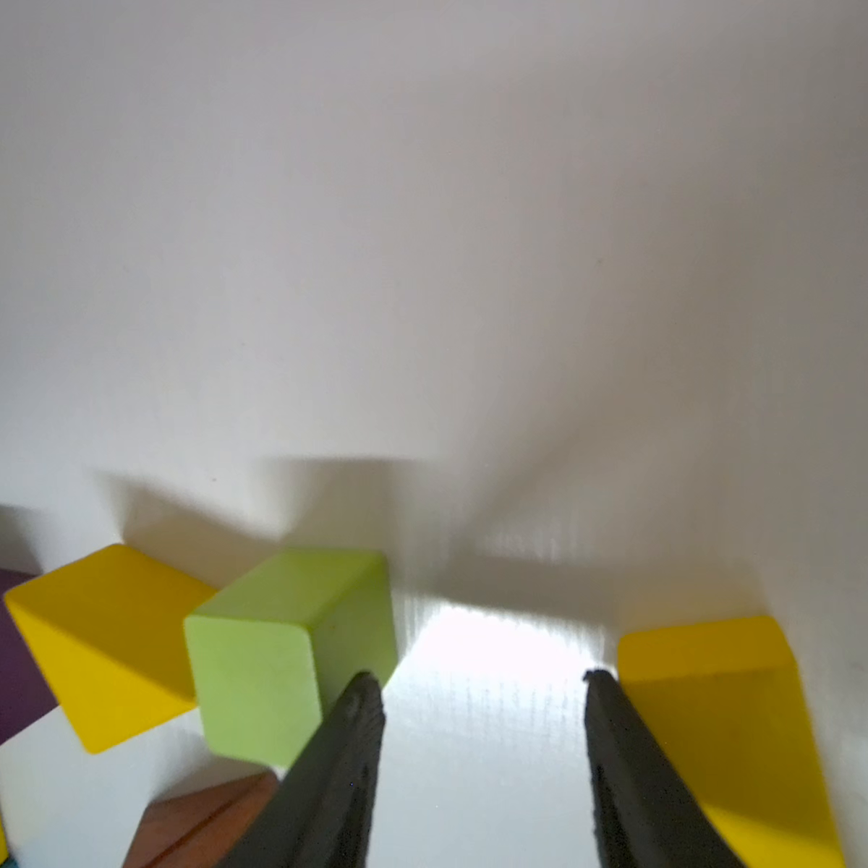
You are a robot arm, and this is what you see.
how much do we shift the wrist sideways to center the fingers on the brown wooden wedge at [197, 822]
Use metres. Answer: left: 0.080
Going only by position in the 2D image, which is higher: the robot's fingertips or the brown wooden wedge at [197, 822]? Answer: the robot's fingertips
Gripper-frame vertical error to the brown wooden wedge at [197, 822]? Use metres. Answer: down: 0.068
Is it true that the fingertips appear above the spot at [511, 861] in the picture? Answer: yes
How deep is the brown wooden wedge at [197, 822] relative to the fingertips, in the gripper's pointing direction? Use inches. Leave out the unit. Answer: 0.5
